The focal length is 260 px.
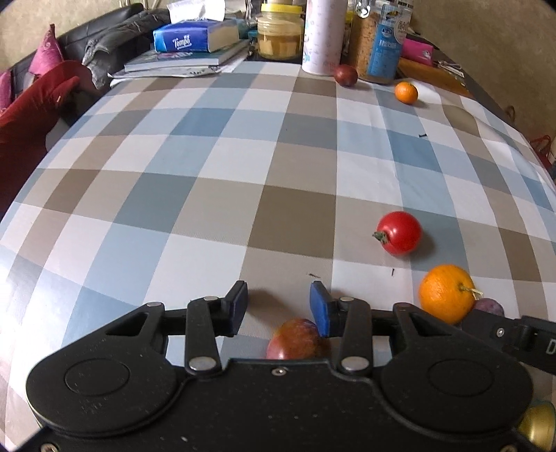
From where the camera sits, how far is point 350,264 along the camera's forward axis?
7.16 inches

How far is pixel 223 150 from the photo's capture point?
0.251 meters

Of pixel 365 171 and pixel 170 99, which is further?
pixel 170 99

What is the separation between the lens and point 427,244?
0.193 m

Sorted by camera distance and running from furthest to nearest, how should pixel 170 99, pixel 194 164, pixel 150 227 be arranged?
pixel 170 99 → pixel 194 164 → pixel 150 227

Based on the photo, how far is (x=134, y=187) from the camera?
0.721 feet

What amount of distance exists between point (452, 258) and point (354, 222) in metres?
0.095

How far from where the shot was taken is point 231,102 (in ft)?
1.016

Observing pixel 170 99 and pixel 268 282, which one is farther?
pixel 170 99

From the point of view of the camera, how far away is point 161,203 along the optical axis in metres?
0.210

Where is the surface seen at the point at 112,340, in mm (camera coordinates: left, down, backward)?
(50, 34, -60)

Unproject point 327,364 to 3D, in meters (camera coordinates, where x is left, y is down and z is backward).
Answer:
(-0.013, 0.036, -0.060)

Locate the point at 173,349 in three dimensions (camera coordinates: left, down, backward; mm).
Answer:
(67, 77, -140)

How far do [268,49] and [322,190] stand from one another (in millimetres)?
341

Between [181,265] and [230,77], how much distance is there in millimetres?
326

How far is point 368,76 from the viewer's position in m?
0.363

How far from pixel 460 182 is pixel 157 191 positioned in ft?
1.047

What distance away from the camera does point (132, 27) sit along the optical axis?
51.4cm

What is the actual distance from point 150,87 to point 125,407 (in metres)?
0.459

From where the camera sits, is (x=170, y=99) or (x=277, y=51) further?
(x=277, y=51)

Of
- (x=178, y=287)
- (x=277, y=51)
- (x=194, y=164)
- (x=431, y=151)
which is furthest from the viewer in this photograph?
(x=277, y=51)

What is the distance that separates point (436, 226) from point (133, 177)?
0.968 feet

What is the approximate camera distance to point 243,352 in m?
0.145
